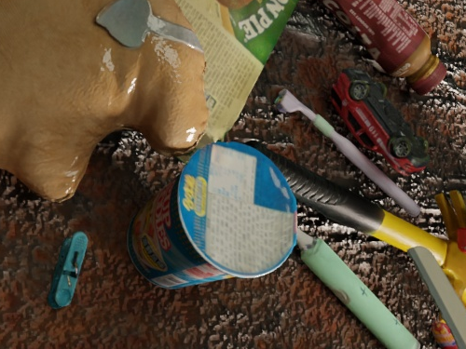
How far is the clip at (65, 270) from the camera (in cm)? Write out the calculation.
Edge pixels: (79, 231), (56, 309)
True size parallel to the image plane ≈ 5.7 cm
Size in pixels = √((79 - 56)² + (309 - 231)²) = 81 px
Focal length ≈ 860 px
Depth = focal length × true size / size in pixels = 860 × 5.7 / 81 = 60.5 cm
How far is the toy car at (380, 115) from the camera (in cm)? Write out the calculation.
Edge pixels: (341, 71), (417, 172)
True size parallel to the image plane ≈ 12.0 cm
Size in pixels = √((417 - 341)² + (172 - 71)²) = 126 px
Depth = focal length × true size / size in pixels = 860 × 12.0 / 126 = 81.9 cm
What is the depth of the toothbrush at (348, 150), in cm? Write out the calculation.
Edge pixels: (277, 95), (420, 210)
True size parallel to the image plane ≈ 17.5 cm
Size in pixels = √((420 - 277)² + (210 - 95)²) = 184 px
Depth = focal length × true size / size in pixels = 860 × 17.5 / 184 = 81.8 cm
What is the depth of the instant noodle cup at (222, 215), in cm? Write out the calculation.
Edge pixels: (128, 228), (297, 228)
True size parallel to the image plane ≈ 12.4 cm
Size in pixels = 297 - 128 = 169 px
Depth = focal length × true size / size in pixels = 860 × 12.4 / 169 = 63.1 cm
